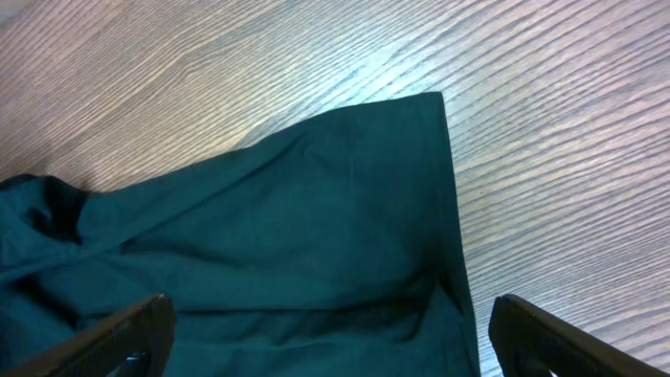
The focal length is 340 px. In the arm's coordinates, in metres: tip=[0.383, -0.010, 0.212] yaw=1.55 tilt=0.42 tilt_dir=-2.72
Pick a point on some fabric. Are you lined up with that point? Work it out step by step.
Fabric: at (294, 236)
Where the gripper would land: (378, 212)
Offset right in the image ≈ -0.080 m
Offset up in the image ≈ -0.025 m
Image right, in the arm's axes = (cos(yaw), sin(yaw)) = (cos(1.55), sin(1.55)) = (0.021, 1.000)
Image up, in the arm's axes = (-sin(yaw), cos(yaw)) = (-1.000, 0.021)
Move = offset right * image right + offset up * image up = -0.080 * (0.021, 1.000) + (-0.025) * (-1.000, 0.021) = (0.023, -0.081) m
Target = tip + move = (0.383, -0.010) + (0.023, -0.081) = (0.406, -0.091) m
Length of the move = sqrt(0.023^2 + (-0.081)^2) = 0.084 m
Lined up (within 0.02 m)? 0.084 >= 0.02, so no
